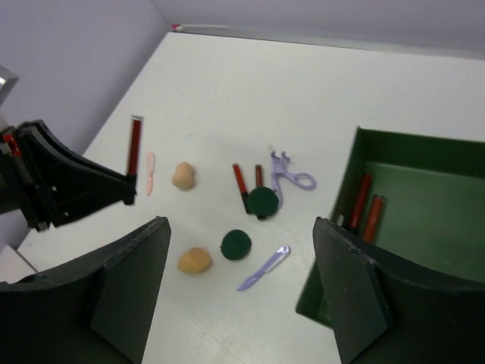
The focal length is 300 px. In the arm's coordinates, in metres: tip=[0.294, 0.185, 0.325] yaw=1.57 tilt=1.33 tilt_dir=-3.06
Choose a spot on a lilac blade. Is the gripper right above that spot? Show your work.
Lilac blade: pixel (265, 267)
Spot straight below the gripper: (319, 291)
Gap right in the image ≈ -0.078 m
Gap up in the image ≈ 0.039 m
Image right, in the arm's axes = (cos(yaw), sin(yaw)) = (cos(1.57), sin(1.57)) = (0.001, 1.000)
Image up, in the arm's axes = (-sin(yaw), cos(yaw)) = (-1.000, 0.001)
Move = gap right × image right + gap up × image up = -0.078 × (0.001, 1.000) + 0.039 × (-1.000, 0.001) = (-0.039, -0.078) m
New position = tip + move = (0.294, 0.185) + (-0.039, -0.078) = (0.255, 0.107) m
Distance to move = √((-0.039)² + (-0.078)²) = 0.087 m
Lined up (within 0.02 m)? 0.087 ≥ 0.02, so no
